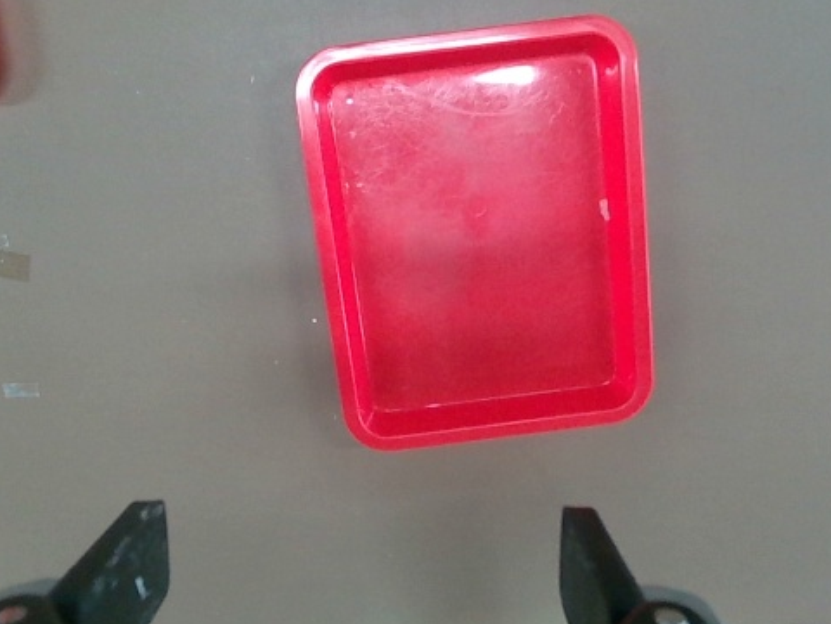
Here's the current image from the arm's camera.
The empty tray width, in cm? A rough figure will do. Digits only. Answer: 26
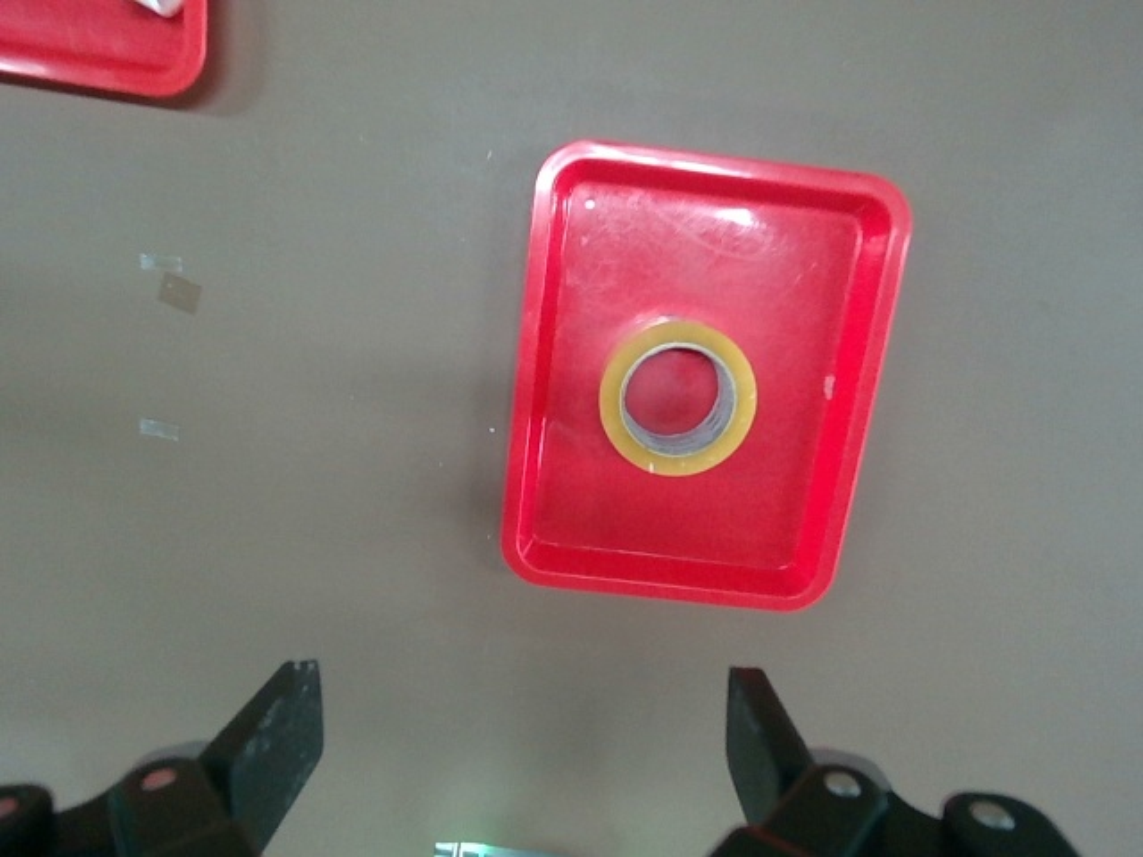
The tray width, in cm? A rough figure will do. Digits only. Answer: 26
